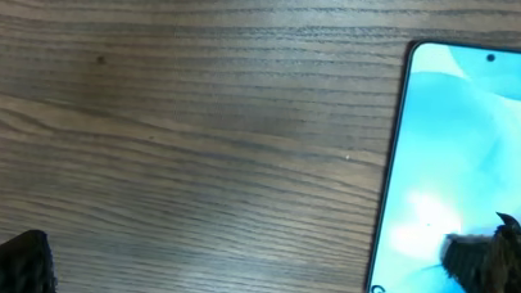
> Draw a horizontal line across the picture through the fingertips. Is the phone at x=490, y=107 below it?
No.
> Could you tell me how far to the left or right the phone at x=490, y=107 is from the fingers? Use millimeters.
Right by 126mm.
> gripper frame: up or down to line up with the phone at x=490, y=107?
Down.
